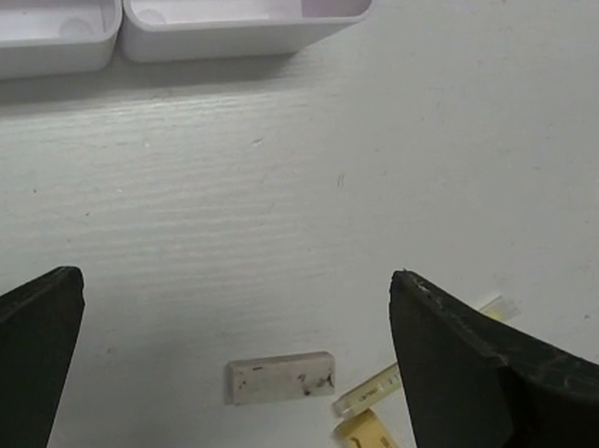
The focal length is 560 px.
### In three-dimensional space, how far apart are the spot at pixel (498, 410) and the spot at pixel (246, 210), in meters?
0.203

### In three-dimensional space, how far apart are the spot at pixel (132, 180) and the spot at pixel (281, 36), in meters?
0.096

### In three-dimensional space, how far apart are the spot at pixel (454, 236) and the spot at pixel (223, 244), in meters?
0.132

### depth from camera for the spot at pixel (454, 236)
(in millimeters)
320

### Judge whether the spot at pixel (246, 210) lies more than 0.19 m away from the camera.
Yes.

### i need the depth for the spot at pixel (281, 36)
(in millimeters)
226

